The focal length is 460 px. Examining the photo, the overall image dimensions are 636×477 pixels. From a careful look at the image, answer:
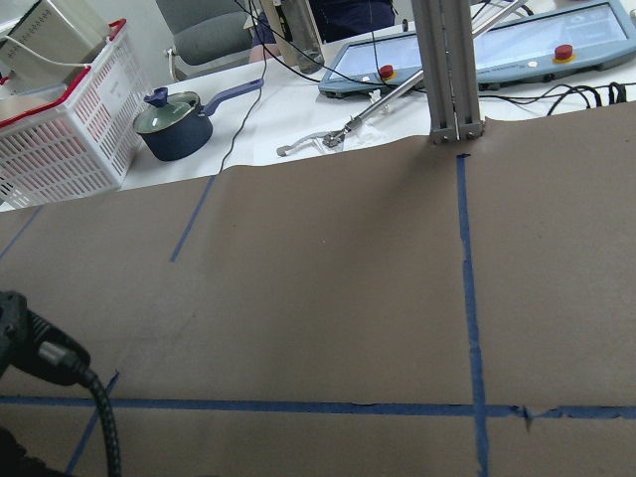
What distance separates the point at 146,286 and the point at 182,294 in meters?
0.070

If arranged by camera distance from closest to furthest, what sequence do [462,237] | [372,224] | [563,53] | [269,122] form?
[462,237] → [372,224] → [563,53] → [269,122]

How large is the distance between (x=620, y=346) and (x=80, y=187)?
1057 mm

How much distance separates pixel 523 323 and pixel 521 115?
48.8 centimetres

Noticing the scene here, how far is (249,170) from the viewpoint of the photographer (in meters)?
0.755

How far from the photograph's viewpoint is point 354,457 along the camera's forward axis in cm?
38.5

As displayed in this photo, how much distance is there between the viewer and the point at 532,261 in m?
0.461

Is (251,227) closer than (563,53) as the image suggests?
Yes

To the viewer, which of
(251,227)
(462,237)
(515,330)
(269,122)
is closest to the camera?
(515,330)

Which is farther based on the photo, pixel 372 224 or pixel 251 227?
pixel 251 227

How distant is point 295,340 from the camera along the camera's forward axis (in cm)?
48.9

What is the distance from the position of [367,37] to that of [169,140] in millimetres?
557

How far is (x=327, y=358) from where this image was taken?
0.460 m

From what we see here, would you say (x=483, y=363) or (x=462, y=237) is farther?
(x=462, y=237)

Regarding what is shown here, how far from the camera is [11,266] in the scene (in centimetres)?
79.2

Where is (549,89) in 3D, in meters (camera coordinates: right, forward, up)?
(0.403, 0.806, 0.258)

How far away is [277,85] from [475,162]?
2.417 feet

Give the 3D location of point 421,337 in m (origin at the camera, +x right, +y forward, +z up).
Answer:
(0.099, 0.443, -0.097)

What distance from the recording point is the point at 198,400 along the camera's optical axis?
18.74 inches

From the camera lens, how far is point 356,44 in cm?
114.6

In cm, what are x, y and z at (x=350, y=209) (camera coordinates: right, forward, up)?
(4.1, 60.7, 3.7)

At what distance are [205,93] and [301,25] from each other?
34.0 centimetres

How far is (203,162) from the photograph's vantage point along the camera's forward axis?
1.037 meters
